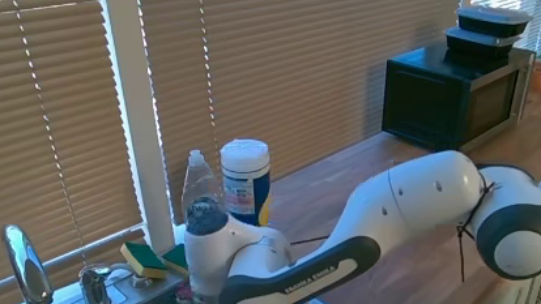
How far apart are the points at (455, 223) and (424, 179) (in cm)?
9.3
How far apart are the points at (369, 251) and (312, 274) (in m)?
0.09
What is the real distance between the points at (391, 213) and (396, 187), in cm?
3.7
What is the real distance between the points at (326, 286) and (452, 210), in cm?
20.7
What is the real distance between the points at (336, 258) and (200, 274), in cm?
25.0
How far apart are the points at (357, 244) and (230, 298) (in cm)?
20.6
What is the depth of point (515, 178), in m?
0.74
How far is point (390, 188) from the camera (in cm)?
73.9
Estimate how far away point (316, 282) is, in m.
0.76
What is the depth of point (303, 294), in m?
0.77
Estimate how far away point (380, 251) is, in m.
0.75
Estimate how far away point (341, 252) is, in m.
0.73
